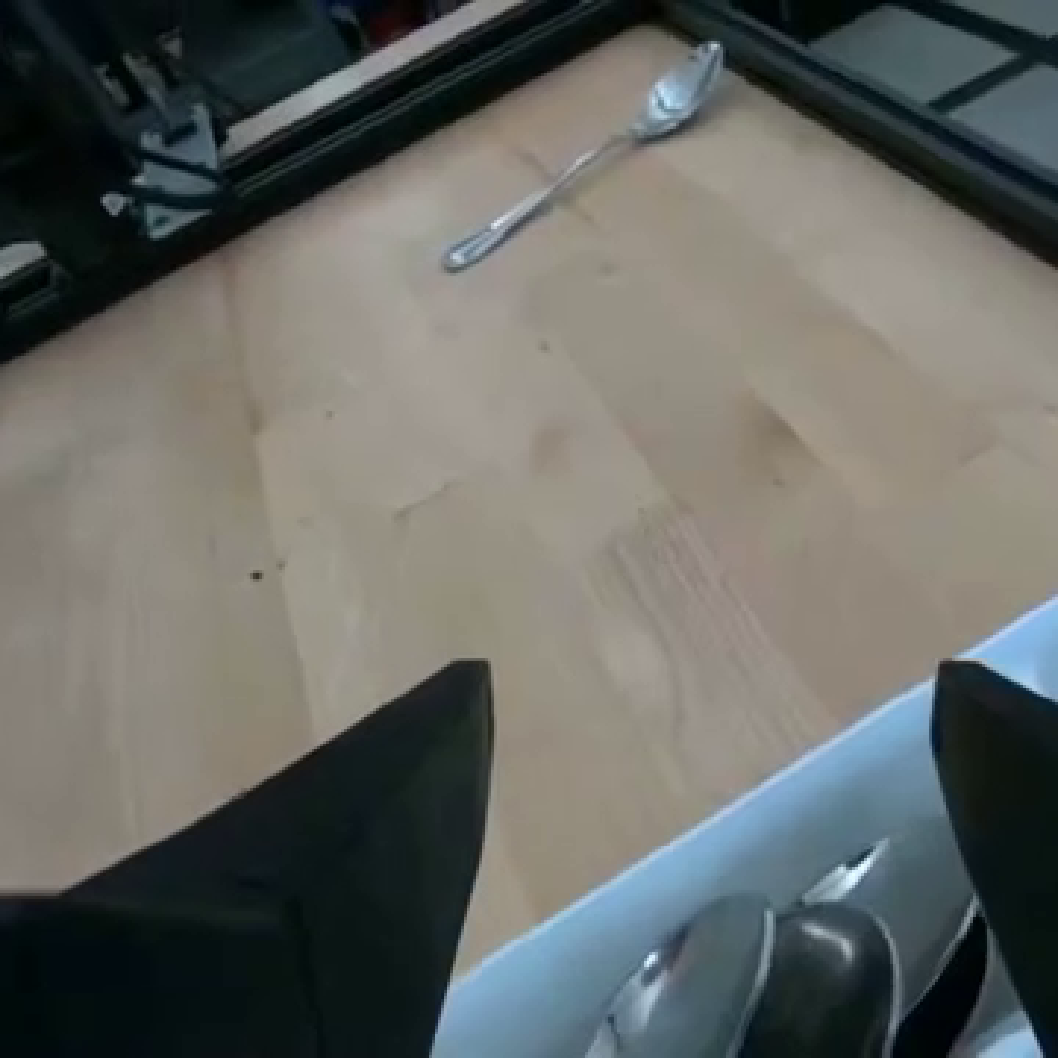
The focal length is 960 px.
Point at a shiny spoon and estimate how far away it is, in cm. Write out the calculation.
Location: (830, 1000)
Edges: (768, 980), (897, 980)
Apparent size = 897 - 768 = 129 px
Actual size ~ 2.3 cm
Distance = focal length * actual size / apparent size = 960 * 2.3 / 129 = 17.1 cm
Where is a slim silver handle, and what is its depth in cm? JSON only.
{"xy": [462, 254], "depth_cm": 47.8}
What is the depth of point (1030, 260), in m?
0.34
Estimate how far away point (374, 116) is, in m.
0.59
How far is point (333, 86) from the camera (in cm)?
65.2
